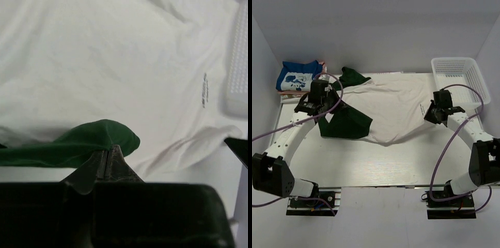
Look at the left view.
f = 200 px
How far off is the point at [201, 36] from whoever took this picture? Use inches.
about 19.6 in
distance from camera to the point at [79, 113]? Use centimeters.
about 33.7 cm
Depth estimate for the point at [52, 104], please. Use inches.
about 12.2 in
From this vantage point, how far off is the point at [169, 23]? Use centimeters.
about 43.0 cm
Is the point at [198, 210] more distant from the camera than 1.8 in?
no
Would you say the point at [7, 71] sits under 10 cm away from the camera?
no
